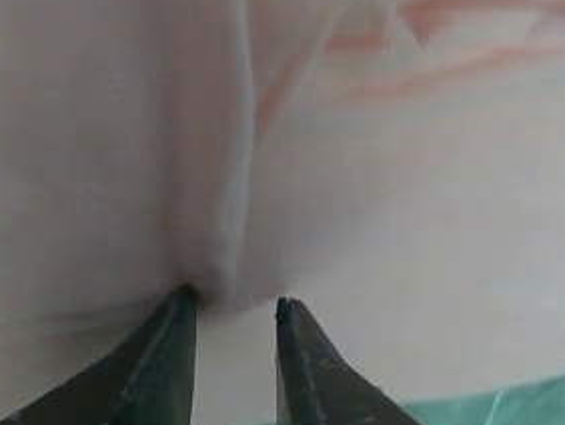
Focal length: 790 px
[request] dist point [515, 143] to point [5, 55]? In mm, please.
[reply] 117 millimetres.
[request] dist point [533, 187] to point [271, 147]? In mm, please.
[reply] 80 millimetres.
[request] dist point [267, 307] to point [65, 399]? In mm, please.
[reply] 80 millimetres.
[request] How much distance separates the camera from point [5, 55]? In mm, please.
[reply] 118 millimetres.
